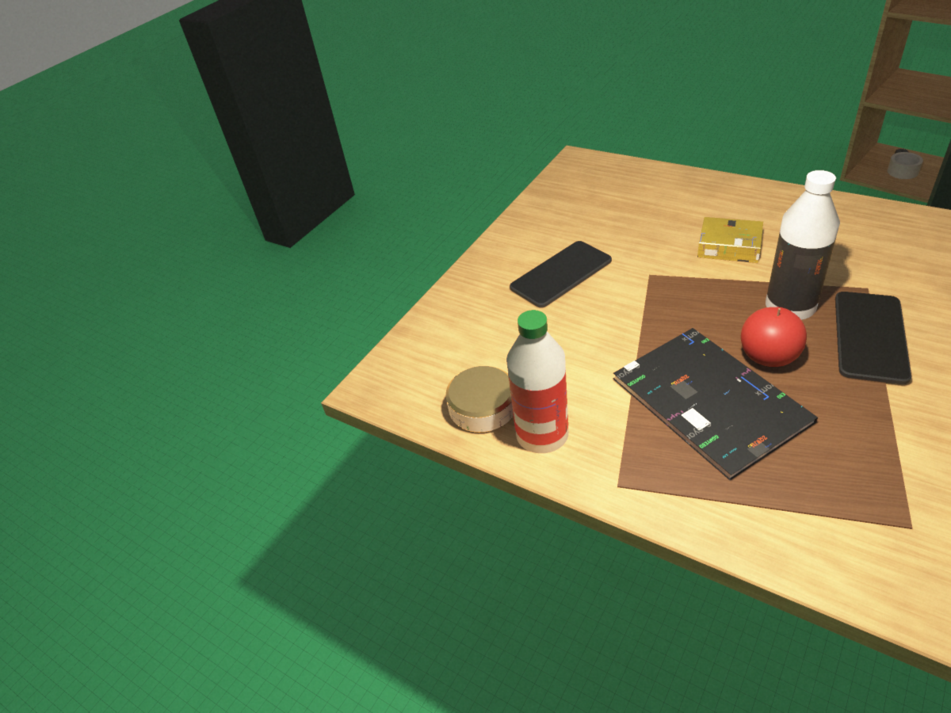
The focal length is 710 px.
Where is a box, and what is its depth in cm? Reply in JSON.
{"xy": [731, 239], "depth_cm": 101.6}
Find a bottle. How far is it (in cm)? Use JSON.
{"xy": [538, 386], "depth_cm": 73.8}
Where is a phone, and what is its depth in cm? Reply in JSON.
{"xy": [560, 273], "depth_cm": 103.8}
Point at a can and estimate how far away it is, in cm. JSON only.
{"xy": [480, 398], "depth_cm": 84.1}
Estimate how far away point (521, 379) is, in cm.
73.8
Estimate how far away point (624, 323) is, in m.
0.96
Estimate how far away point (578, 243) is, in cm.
108.6
